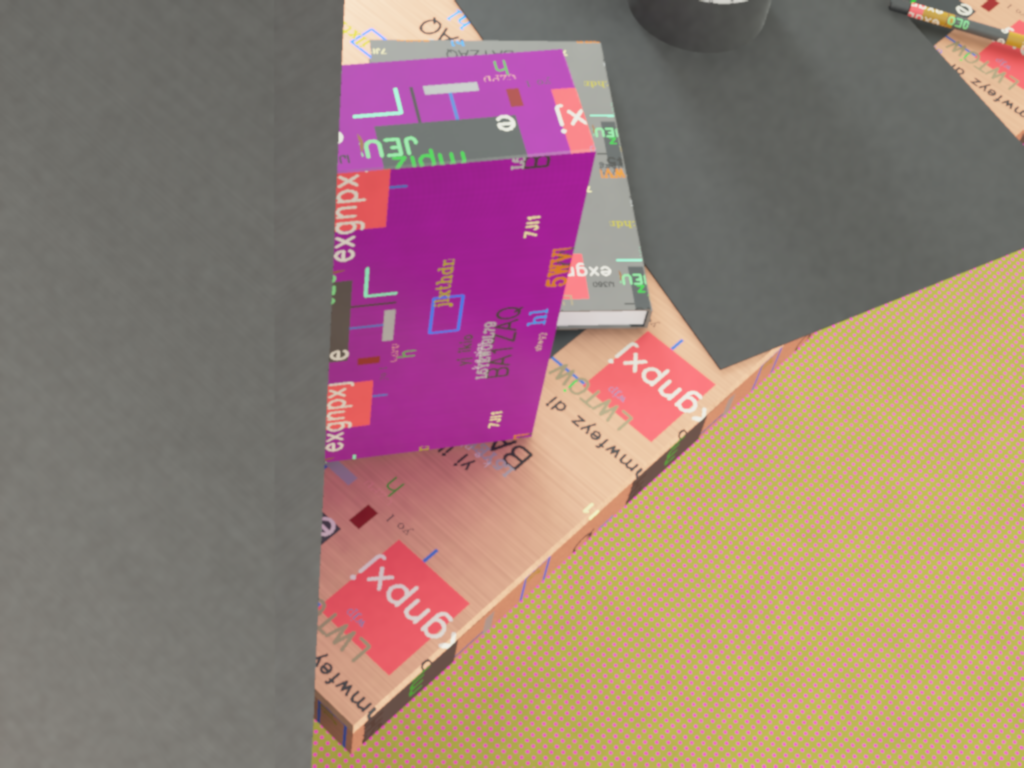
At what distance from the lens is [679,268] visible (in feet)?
3.000

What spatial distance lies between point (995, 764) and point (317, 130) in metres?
1.574

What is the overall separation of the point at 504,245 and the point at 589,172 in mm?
52

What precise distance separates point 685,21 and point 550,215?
346mm

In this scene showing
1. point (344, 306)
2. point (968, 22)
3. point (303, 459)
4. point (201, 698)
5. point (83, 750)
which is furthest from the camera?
point (968, 22)

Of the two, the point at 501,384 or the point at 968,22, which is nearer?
the point at 501,384

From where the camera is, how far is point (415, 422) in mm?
806

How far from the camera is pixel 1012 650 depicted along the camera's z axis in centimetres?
185.5

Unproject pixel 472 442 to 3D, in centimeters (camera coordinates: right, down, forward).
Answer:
(-2.0, 2.9, 83.2)

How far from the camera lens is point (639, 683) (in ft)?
5.837

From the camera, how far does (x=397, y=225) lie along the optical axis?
2.234ft

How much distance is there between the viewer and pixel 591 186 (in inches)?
36.22

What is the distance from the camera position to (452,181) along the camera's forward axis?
26.22 inches

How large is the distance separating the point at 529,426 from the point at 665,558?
1068mm

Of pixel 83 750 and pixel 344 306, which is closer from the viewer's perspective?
pixel 344 306

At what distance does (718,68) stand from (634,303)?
0.209 m

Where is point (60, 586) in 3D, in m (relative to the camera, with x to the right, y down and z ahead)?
(-0.197, 0.088, 0.728)

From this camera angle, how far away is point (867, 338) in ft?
6.855

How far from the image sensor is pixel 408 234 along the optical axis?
687 mm

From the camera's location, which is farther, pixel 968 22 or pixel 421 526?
pixel 968 22

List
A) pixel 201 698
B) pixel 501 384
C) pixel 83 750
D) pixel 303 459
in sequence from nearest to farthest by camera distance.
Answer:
pixel 303 459 → pixel 201 698 → pixel 501 384 → pixel 83 750

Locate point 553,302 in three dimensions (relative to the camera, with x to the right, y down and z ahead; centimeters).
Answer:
(1.9, -3.7, 74.9)
